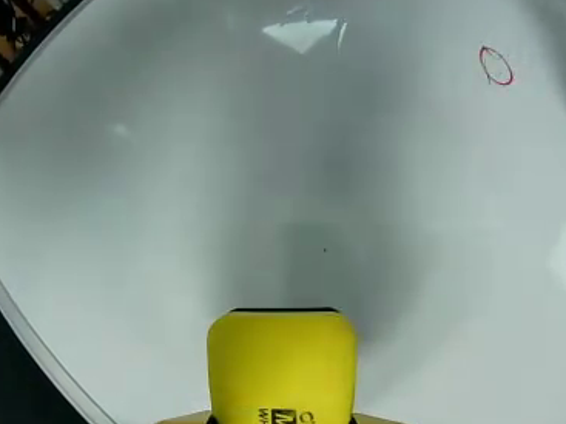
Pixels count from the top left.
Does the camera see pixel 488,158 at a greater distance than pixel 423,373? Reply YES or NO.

YES

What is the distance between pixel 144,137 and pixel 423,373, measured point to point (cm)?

Around 20.8 centimetres.

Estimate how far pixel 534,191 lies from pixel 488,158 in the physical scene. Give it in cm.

~4.0 centimetres

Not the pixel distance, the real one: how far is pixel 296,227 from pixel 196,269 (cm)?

About 5.6 centimetres, straight-line.

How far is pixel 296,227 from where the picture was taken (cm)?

16.5 centimetres or so.

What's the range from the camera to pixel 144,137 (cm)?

Its depth is about 18.0 centimetres.

